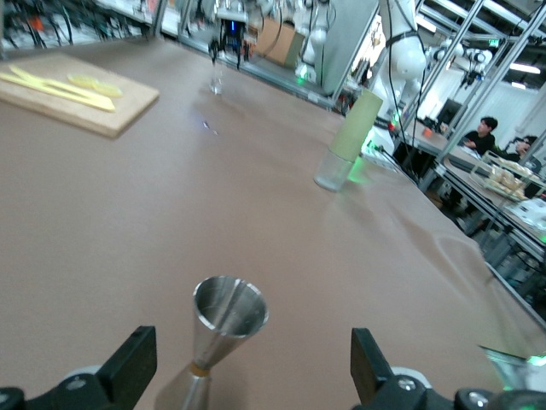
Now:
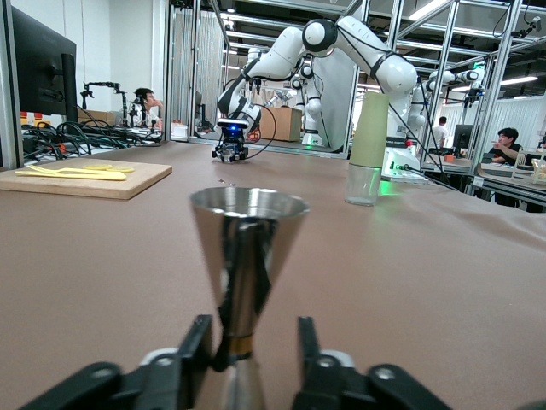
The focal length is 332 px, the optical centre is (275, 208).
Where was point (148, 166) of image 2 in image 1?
[136, 87]
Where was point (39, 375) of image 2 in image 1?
[57, 344]
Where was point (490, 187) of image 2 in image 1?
[448, 179]
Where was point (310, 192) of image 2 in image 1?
[285, 160]
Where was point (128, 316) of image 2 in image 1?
[118, 296]
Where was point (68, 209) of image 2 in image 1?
[57, 143]
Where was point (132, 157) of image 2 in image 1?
[118, 62]
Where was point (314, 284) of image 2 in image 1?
[263, 283]
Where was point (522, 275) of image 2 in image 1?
[419, 301]
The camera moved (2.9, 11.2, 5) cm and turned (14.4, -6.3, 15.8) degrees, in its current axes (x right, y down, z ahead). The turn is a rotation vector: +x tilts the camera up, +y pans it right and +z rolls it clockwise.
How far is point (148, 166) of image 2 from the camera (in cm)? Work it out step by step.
Same point in image 1: (136, 87)
Lens distortion: small
With the camera's turn undone = (136, 87) rotated by (-14.4, 6.3, -15.8) degrees = (168, 211)
Parallax in y = 211 − 166 = 45 px
Pixels from centre = 211 − 208 = 3 px
Depth = (focal length × move down − pixels from centre × move ahead) ÷ parallax = (332 × 11.2 − 3 × 5) ÷ 45 = (3718.4 − 15) ÷ 45 = 3703.4 ÷ 45 = 82.3 cm
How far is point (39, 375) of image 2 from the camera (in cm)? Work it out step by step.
Same point in image 1: (57, 344)
Lens distortion: small
With the camera's turn undone = (57, 344) rotated by (-14.4, 6.3, -15.8) degrees = (135, 501)
Parallax in y = 501 − 375 = 126 px
Pixels from centre = 501 − 208 = 293 px
Depth = (focal length × move down − pixels from centre × move ahead) ÷ parallax = (332 × 11.2 − 293 × 5) ÷ 126 = (3718.4 − 1465) ÷ 126 = 2253.4 ÷ 126 = 17.9 cm
